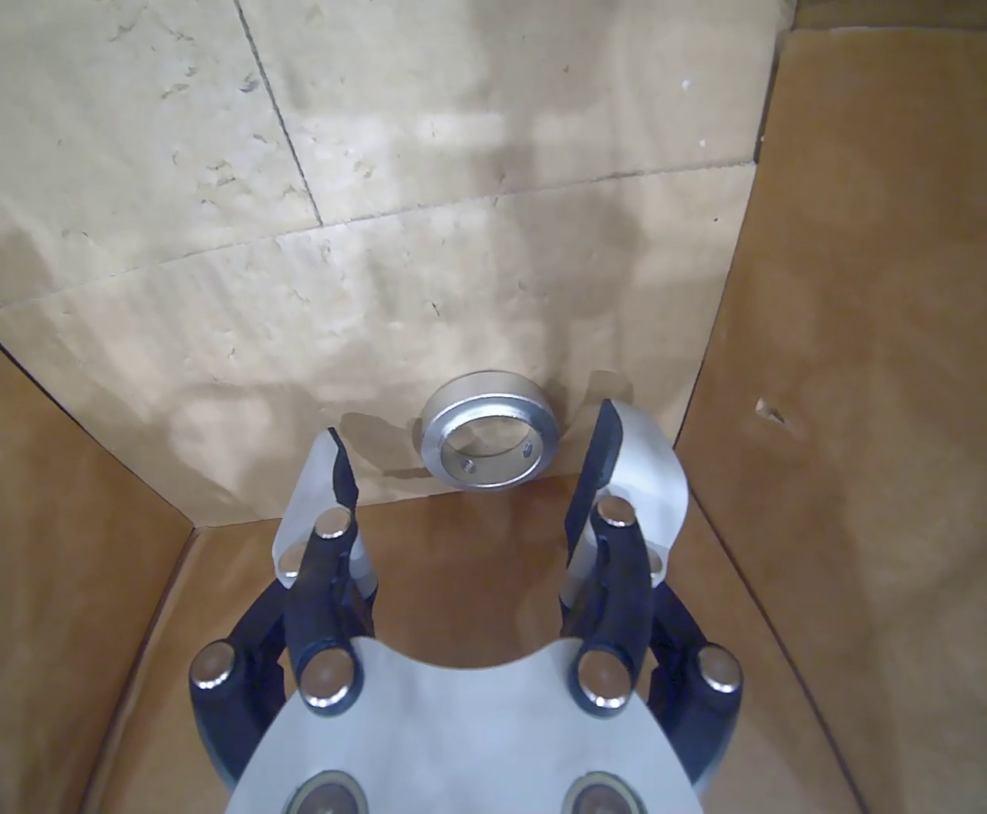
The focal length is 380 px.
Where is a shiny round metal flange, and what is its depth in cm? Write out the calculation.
Position in the image: (488, 394)
Endpoints: (422, 430), (558, 430)
Apparent size = 558 - 422 = 136 px
Real size ~ 4.8 cm
Distance from the camera = focal length * real size / apparent size = 380 * 4.8 / 136 = 13.4 cm
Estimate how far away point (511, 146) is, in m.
0.085
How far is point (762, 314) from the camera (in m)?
0.101
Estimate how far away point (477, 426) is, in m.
0.143
